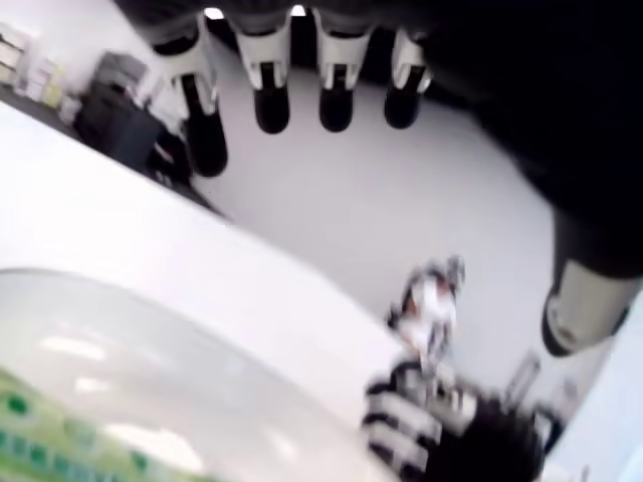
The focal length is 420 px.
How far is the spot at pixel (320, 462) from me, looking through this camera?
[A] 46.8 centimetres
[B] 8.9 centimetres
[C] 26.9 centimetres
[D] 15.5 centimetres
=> [D] 15.5 centimetres
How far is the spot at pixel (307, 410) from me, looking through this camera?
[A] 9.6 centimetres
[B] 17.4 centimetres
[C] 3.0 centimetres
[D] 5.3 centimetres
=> [B] 17.4 centimetres
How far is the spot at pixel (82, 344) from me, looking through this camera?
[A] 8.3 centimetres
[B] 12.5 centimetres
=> [B] 12.5 centimetres
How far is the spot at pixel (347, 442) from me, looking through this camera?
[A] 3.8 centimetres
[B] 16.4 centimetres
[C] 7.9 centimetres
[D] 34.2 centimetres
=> [B] 16.4 centimetres
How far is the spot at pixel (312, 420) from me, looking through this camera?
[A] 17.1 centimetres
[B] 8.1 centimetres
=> [A] 17.1 centimetres
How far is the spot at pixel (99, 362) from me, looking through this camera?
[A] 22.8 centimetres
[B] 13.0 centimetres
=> [B] 13.0 centimetres
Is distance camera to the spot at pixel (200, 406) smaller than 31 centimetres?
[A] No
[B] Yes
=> [B] Yes
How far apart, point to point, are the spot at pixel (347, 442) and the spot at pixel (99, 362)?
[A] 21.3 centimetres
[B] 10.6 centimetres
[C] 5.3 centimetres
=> [B] 10.6 centimetres
